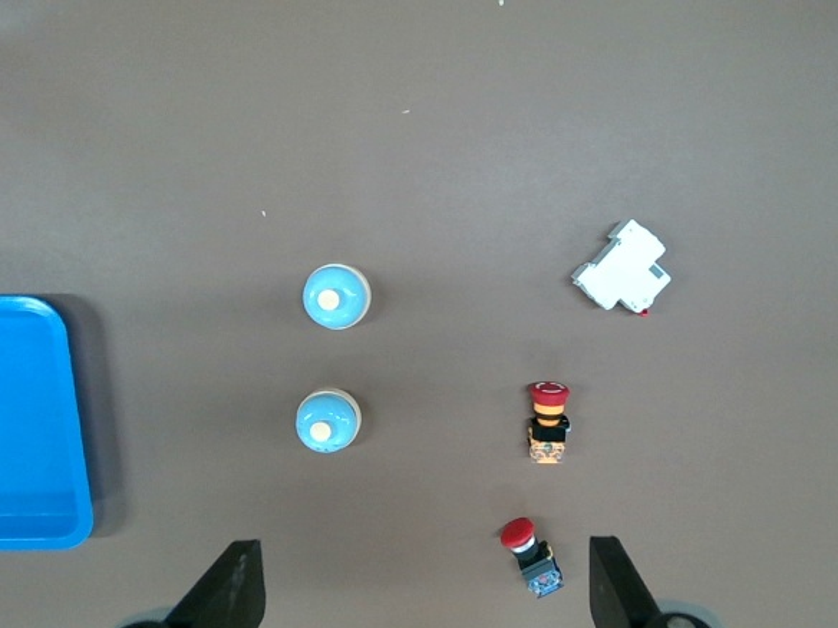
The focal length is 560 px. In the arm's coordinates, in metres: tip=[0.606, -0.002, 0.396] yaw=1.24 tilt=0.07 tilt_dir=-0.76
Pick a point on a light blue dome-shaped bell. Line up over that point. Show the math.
Light blue dome-shaped bell: pixel (330, 412)
Going straight down, the gripper lands at: (458, 335)
Error right in the picture ≈ -0.123 m
Error up in the picture ≈ -0.069 m
Picture right, in the arm's axes = (cos(yaw), sin(yaw)) = (cos(1.24), sin(1.24)) = (0.325, 0.946)
Picture up, in the arm's axes = (-sin(yaw), cos(yaw)) = (-0.946, 0.325)
Move = error right × picture right + error up × picture up = -0.123 × (0.325, 0.946) + (-0.069) × (-0.946, 0.325) = (0.025, -0.139) m
Target = tip + move = (0.606, -0.002) + (0.025, -0.139) = (0.631, -0.141) m
Distance to move = √(0.025² + (-0.139)²) = 0.141 m
Lined up before moving (within 0.02 m)? 0.141 ≥ 0.02, so no
